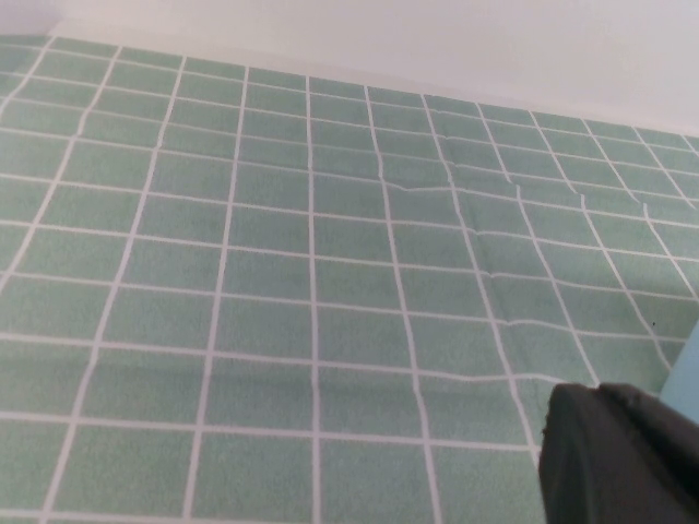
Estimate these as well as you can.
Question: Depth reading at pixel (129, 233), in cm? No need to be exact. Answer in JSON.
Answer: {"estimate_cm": 40}

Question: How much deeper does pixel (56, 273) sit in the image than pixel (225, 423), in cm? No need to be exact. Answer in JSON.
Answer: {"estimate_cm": 5}

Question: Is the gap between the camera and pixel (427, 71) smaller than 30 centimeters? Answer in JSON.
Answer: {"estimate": false}

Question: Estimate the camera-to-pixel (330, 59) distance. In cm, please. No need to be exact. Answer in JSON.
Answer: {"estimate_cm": 64}

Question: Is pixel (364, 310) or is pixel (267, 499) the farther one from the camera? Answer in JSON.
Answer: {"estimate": "pixel (364, 310)"}

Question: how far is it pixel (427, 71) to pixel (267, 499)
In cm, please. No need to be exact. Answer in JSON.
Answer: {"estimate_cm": 49}

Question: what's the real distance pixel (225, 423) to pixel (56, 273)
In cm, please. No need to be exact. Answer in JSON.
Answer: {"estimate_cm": 13}

